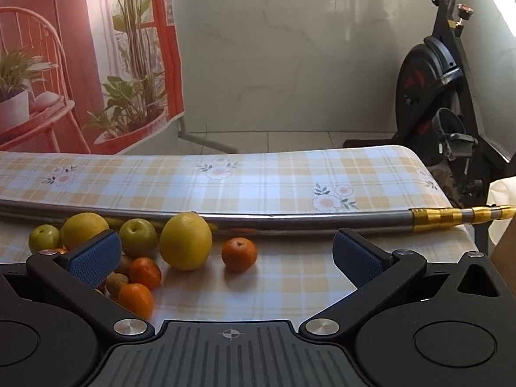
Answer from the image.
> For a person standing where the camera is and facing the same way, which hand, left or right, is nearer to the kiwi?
left
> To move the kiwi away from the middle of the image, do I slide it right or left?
left
